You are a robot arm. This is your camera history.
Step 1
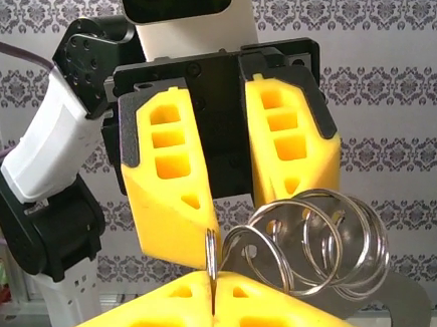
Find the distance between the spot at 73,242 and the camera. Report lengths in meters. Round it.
Its depth is about 0.42 m.

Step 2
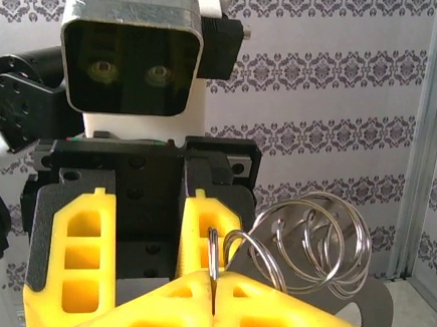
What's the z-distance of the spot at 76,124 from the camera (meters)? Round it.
0.25 m from the camera.

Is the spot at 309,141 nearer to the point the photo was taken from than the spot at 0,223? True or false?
False.

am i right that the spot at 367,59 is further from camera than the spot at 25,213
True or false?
True.

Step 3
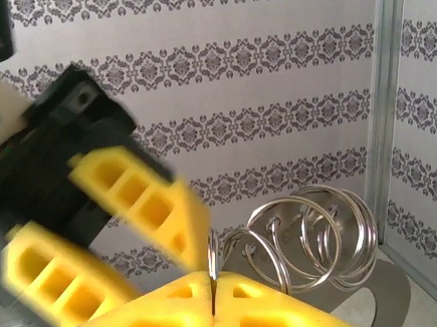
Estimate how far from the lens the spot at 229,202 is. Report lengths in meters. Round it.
Maybe 0.86 m.

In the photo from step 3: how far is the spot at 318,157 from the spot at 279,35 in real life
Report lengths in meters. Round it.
It's about 0.29 m.

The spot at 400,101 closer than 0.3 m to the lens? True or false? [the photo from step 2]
False.

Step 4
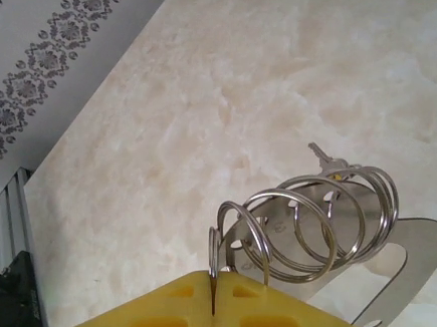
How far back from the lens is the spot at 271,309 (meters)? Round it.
Approximately 0.07 m.

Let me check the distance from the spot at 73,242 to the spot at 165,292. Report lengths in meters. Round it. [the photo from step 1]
I get 0.38 m.

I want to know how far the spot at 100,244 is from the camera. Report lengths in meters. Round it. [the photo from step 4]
Its depth is about 0.42 m.

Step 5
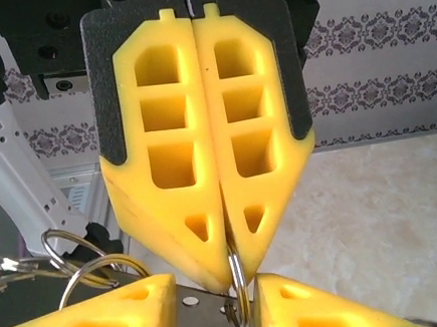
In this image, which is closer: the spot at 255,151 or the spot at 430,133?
The spot at 255,151 is in front.

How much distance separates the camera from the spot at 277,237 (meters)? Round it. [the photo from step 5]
The spot at 277,237 sits about 0.64 m away.

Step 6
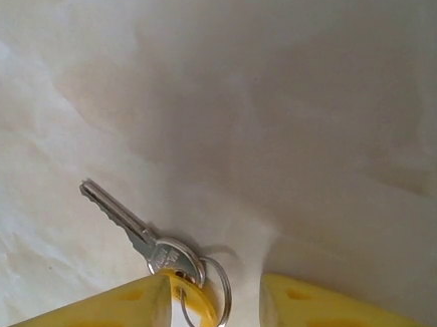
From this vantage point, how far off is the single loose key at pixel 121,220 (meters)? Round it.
Roughly 0.11 m.

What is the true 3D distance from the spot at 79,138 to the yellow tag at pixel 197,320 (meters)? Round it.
About 0.06 m, straight-line.

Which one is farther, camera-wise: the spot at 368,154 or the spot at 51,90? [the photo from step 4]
The spot at 51,90 is further away.

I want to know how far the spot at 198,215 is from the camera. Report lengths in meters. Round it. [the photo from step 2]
Roughly 0.14 m.

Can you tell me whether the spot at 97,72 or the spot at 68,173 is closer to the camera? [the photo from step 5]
The closer one is the spot at 97,72.

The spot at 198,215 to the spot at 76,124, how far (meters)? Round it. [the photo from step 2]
About 0.15 m, straight-line.

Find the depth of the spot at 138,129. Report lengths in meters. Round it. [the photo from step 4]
0.48 m or so.

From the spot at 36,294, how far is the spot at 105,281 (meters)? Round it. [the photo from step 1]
About 0.15 m, straight-line.

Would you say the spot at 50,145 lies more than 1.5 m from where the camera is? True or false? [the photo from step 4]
False.

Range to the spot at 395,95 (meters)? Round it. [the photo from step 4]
About 0.27 m.

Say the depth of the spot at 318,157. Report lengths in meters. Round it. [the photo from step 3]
0.88 m or so.

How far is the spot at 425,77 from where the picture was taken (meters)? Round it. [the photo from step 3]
About 0.74 m from the camera.

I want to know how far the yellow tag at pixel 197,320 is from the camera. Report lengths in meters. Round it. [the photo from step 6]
The yellow tag at pixel 197,320 sits about 0.11 m away.

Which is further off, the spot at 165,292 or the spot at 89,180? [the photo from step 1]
The spot at 89,180 is the farther one.

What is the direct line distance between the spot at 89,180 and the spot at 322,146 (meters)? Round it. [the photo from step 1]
Approximately 0.72 m.

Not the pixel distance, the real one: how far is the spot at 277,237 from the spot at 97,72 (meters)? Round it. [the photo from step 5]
Around 0.57 m.

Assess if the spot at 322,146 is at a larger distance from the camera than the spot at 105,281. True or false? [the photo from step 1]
False.

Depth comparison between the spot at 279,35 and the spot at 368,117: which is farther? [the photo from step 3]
The spot at 368,117 is the farther one.

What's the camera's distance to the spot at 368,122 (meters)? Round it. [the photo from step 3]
Around 0.87 m.

